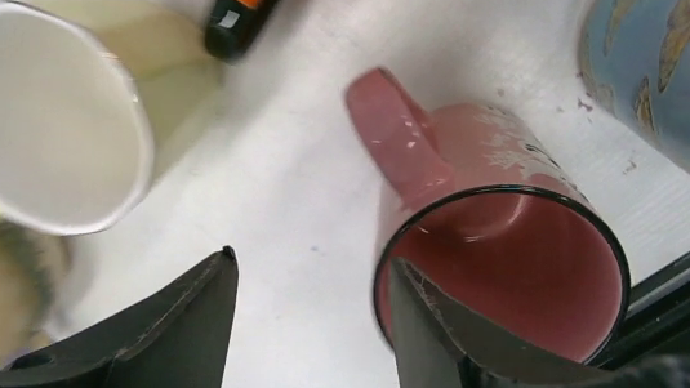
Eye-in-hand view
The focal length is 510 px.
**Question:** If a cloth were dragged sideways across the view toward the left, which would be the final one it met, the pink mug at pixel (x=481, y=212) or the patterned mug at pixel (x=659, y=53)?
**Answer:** the pink mug

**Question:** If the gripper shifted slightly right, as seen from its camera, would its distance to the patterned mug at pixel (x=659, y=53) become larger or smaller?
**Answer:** smaller

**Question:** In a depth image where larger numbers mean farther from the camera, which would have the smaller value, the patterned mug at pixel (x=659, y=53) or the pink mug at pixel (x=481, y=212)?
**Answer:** the patterned mug

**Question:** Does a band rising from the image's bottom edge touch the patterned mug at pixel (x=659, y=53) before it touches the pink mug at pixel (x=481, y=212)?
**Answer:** no

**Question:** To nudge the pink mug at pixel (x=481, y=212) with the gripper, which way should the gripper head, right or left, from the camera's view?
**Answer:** right

